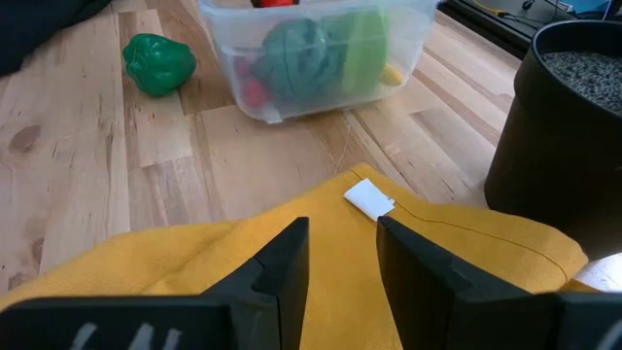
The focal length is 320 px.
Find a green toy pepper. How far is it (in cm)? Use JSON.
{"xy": [158, 63], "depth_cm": 24.7}
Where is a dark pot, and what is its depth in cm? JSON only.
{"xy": [563, 126], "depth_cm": 13.8}
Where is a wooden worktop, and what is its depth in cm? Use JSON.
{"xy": [87, 175], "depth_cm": 20.9}
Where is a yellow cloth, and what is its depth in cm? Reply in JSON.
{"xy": [321, 247], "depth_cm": 17.4}
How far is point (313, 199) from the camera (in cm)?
18.9
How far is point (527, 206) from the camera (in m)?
0.18
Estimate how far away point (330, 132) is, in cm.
25.4
